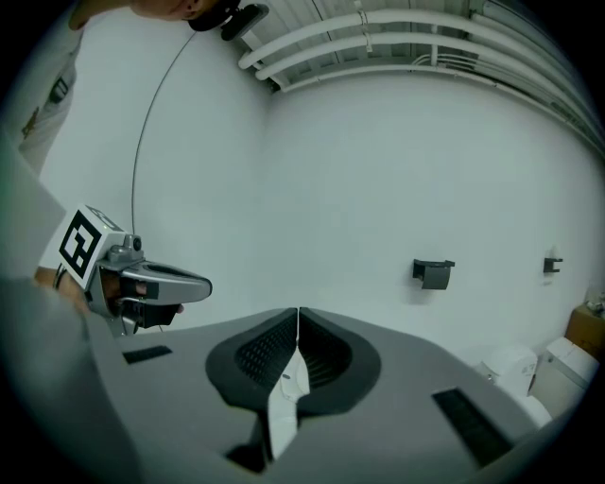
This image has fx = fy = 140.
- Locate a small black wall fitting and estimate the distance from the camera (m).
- (432, 273), 0.49 metres
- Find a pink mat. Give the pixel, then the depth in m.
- I'd need a view that shows the pink mat, and this one doesn't.
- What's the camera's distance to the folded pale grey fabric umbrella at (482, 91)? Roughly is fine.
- I can't spot any folded pale grey fabric umbrella.
